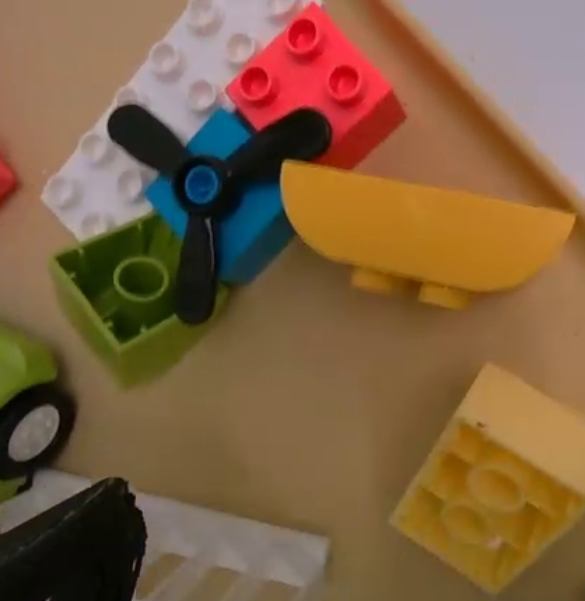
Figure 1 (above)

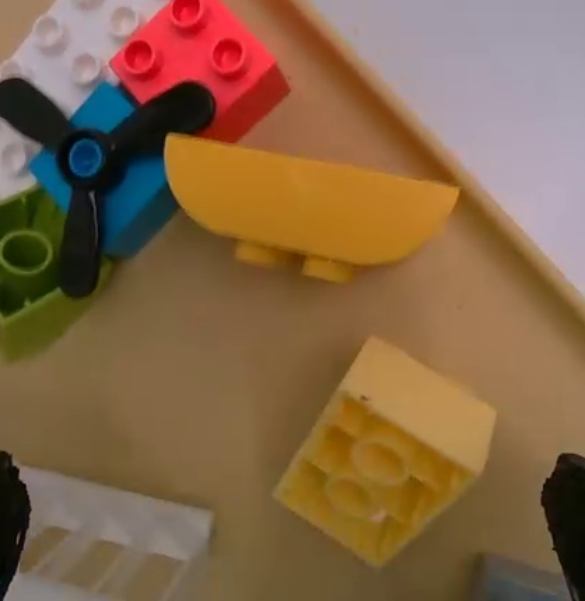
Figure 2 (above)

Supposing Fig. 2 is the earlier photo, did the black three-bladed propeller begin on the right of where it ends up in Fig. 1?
no
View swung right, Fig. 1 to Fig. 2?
yes
